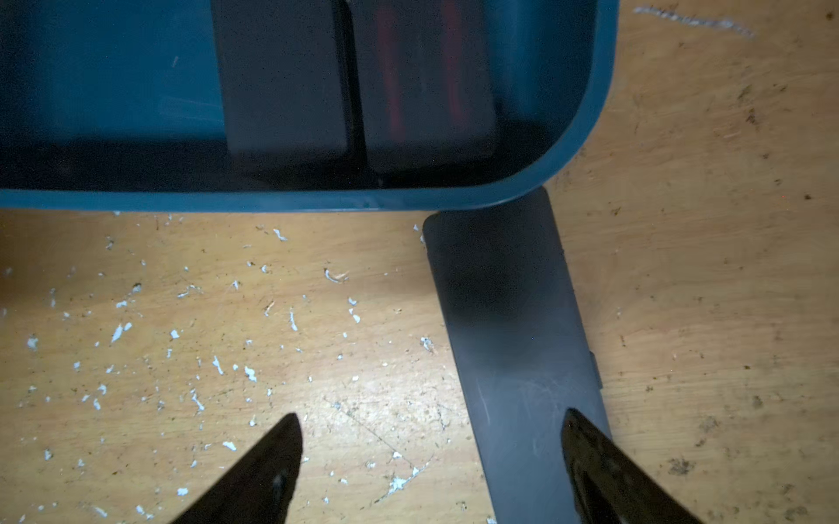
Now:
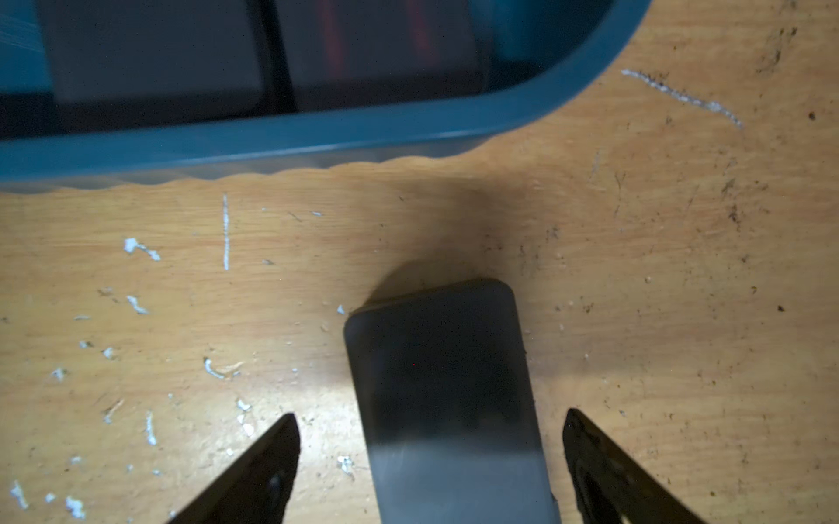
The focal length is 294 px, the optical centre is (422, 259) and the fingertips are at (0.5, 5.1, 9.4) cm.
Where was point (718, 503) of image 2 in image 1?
[753, 375]
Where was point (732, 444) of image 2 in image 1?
[764, 322]
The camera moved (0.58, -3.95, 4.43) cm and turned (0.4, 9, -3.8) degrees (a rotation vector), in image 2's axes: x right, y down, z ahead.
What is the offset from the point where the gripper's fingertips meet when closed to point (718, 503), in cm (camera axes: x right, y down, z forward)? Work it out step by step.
Match in image 1: (753, 375)
Lens distortion: small
Corrected for the turn = (753, 375) rotated by (-0.4, -9, 3.8) degrees = (657, 378)
Shift in y = 378 - 503 = -125 px
Pixels from centre = 378 - 259 = 119 px
Depth = (focal length * move down - pixels from centre * move ahead) / shift = (294 * (-3.95) - 119 * 4.43) / (-125) = (-1161.3 - 527.17) / (-125) = -1688.47 / (-125) = 13.5 cm
Right of the camera ≈ 13.6 cm
Down from the camera ≈ 10.5 cm
Offset = (right, down, depth) - fingertips = (13.6, 10.5, 13.5) - (0.5, 5.1, 9.4) = (13.1, 5.4, 4.1) cm
Between the fingers? no
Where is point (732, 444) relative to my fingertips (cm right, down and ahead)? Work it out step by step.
Match in image 1: (764, 322)
Lens distortion: small
Corrected for the turn = (764, 322) rotated by (-0.4, -9, 3.8) degrees = (668, 333)
Shift in y = 333 - 444 = -111 px
Pixels from centre = 333 - 259 = 74 px
Depth = (focal length * move down - pixels from centre * move ahead) / shift = (294 * (-3.95) - 74 * 4.43) / (-111) = (-1161.3 - 327.82) / (-111) = -1489.12 / (-111) = 13.4 cm
Right of the camera ≈ 14.2 cm
Down from the camera ≈ 7.9 cm
Offset = (right, down, depth) - fingertips = (14.2, 7.9, 13.4) - (0.5, 5.1, 9.4) = (13.7, 2.8, 4.0) cm
Between the fingers? no
